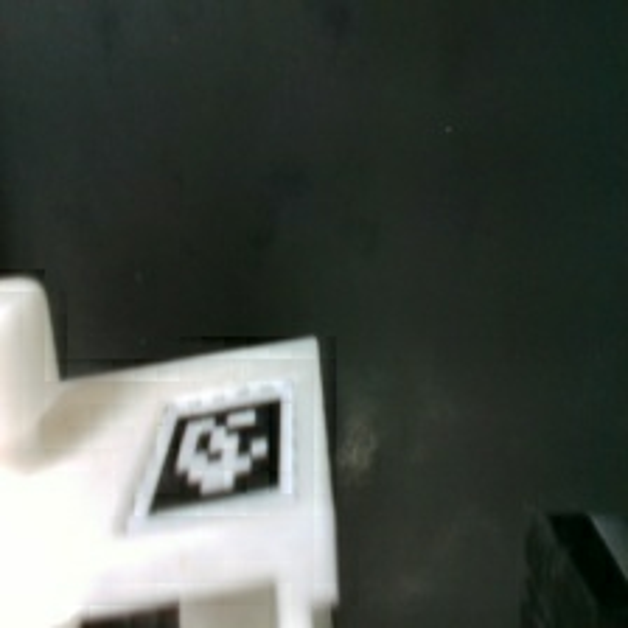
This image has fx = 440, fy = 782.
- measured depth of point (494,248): 0.15 m
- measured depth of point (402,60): 0.14 m
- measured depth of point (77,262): 0.14 m
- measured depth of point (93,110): 0.13 m
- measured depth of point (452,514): 0.17 m
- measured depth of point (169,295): 0.15 m
